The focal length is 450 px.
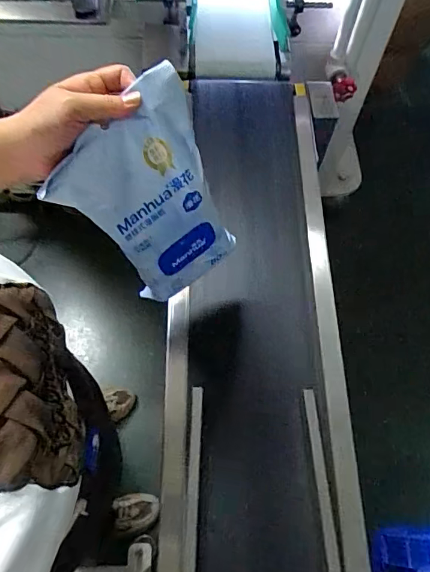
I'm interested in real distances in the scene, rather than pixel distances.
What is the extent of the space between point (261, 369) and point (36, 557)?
0.439 m

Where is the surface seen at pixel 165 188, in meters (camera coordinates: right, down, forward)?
(-0.046, -0.091, 0.418)

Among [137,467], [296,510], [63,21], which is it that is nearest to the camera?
[296,510]

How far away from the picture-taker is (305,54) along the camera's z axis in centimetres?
101.4

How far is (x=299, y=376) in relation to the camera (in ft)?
2.066

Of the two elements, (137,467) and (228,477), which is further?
(137,467)

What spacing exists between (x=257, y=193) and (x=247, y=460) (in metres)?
0.466

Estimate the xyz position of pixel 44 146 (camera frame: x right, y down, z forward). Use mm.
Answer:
(-137, -112, 360)

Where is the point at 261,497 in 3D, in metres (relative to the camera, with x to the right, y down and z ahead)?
(0.062, 0.281, 0.593)

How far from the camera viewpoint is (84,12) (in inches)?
37.48

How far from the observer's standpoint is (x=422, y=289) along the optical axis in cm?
254.8

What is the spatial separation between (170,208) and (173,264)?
8.0cm

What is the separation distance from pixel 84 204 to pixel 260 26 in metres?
1.076

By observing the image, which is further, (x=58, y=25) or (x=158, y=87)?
(x=58, y=25)

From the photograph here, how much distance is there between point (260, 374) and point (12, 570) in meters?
0.454

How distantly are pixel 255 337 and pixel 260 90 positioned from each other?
1.628 feet

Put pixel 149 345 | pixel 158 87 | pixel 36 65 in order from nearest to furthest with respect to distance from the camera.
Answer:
pixel 158 87 < pixel 36 65 < pixel 149 345

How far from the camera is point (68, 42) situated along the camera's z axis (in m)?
0.955

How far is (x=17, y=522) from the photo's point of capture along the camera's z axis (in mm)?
233

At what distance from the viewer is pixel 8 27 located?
3.092 ft

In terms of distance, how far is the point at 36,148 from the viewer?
36.1cm

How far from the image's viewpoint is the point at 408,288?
8.527ft

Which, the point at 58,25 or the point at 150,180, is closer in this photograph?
the point at 150,180
